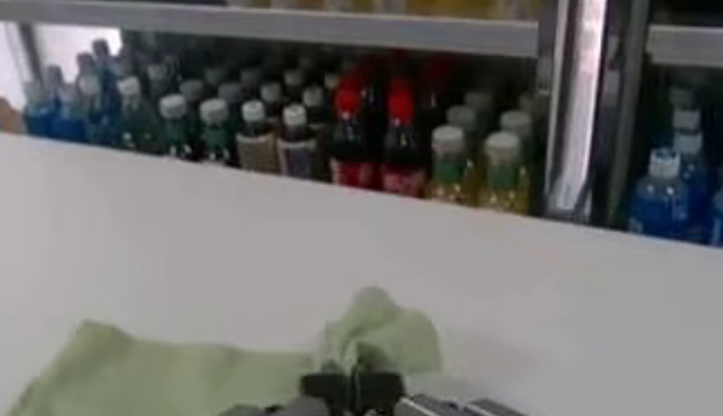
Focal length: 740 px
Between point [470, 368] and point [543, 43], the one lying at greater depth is point [543, 43].
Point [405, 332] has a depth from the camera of twenty-seven centimetres.
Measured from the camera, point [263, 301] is twenty-nine centimetres away.
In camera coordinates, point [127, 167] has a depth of forty-one centimetres.
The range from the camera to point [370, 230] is thirty-three centimetres.
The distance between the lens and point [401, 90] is ninety-seven centimetres.
